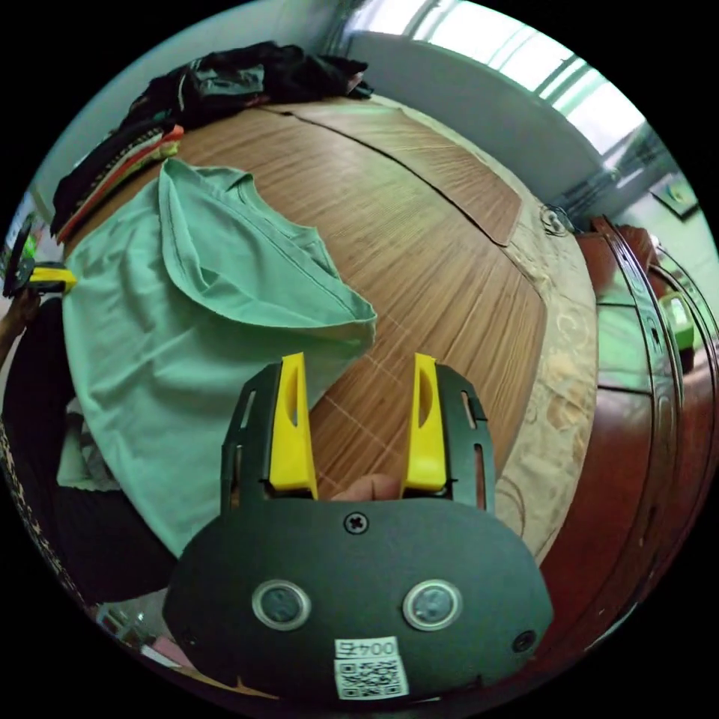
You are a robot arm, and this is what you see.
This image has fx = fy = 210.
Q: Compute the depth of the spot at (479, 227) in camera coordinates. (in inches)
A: 16.2 inches
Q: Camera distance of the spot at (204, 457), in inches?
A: 6.9 inches
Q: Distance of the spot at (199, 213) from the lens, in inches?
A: 8.8 inches
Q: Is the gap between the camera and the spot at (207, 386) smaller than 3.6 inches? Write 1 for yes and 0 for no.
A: 0
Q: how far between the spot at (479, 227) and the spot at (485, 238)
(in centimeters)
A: 3.7 centimeters
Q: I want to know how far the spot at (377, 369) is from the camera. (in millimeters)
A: 264 millimeters
